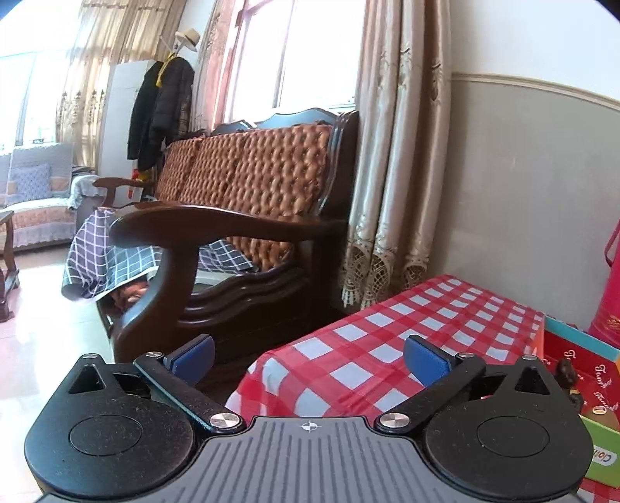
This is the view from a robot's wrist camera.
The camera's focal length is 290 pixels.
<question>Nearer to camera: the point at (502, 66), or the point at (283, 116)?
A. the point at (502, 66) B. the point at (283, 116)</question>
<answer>A</answer>
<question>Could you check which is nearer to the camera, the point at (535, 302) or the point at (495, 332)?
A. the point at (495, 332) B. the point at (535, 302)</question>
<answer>A</answer>
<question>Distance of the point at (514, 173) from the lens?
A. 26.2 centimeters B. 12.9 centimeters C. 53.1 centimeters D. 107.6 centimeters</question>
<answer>C</answer>
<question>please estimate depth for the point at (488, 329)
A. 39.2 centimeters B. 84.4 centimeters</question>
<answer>A</answer>
